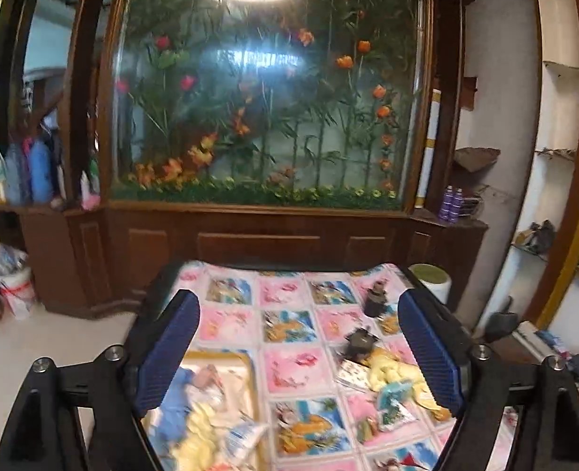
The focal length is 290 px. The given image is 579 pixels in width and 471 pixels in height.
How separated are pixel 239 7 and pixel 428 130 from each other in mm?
1353

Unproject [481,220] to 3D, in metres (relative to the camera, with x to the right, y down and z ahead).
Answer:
(1.340, -0.079, 1.718)

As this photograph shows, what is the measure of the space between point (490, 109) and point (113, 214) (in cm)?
251.7

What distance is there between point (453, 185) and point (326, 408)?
1.701 metres

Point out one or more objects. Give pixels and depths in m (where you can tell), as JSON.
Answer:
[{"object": "white desiccant packet", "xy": [239, 435], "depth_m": 0.367}, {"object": "blue soft toy", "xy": [173, 404], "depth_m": 0.402}, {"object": "large plant-filled glass tank", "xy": [265, 92]}, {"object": "yellow tray", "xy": [252, 381], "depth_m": 0.487}, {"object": "yellow soft toy", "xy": [199, 437], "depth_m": 0.348}]

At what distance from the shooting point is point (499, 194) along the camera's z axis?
5.090ft

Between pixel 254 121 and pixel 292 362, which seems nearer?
pixel 292 362

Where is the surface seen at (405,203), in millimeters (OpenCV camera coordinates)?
(720, -189, 1702)

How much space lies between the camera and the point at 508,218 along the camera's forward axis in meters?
1.473

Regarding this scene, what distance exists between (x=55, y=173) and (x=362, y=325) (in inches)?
69.73

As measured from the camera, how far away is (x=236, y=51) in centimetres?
124.1

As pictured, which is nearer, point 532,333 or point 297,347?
point 297,347

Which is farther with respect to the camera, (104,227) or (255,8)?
(104,227)

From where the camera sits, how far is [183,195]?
1.494 m

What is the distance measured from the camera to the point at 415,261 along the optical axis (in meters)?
1.766

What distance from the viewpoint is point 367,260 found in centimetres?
178.0

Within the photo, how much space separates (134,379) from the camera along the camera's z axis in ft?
0.217

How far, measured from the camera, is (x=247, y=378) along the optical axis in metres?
0.498
